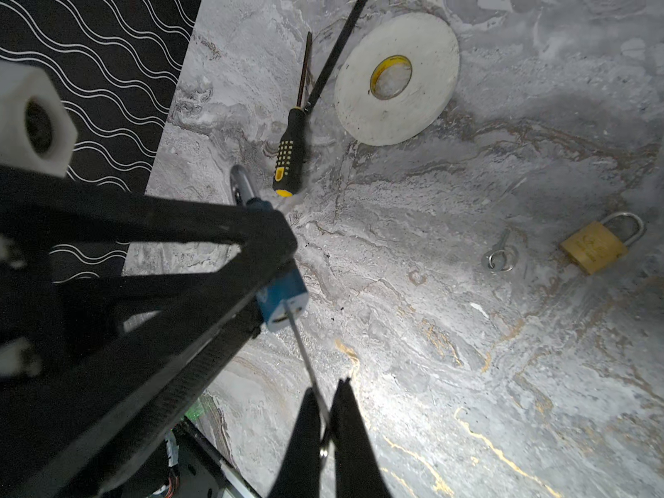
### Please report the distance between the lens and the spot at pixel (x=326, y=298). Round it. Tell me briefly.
Its depth is about 28 centimetres.

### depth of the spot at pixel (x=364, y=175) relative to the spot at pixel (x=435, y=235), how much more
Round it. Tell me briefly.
4 centimetres behind.

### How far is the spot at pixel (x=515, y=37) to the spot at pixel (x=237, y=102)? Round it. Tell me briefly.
My estimate is 32 centimetres.

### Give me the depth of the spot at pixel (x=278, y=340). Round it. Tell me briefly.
I'd say 30 centimetres.

